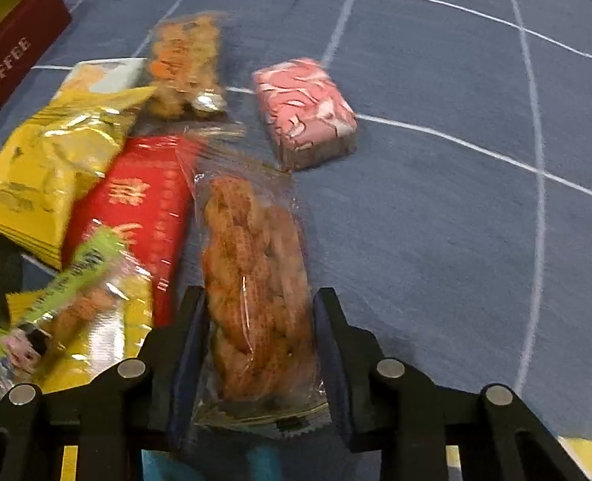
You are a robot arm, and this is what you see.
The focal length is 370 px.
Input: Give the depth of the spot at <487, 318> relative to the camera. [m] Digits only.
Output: 0.132
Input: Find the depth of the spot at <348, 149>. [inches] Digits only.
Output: 6.3
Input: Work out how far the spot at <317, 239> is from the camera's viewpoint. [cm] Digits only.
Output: 15.0
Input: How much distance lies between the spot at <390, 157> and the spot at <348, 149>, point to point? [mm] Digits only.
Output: 20
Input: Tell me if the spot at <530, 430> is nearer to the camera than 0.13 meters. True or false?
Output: True.
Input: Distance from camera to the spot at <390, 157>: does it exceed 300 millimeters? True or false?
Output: False.
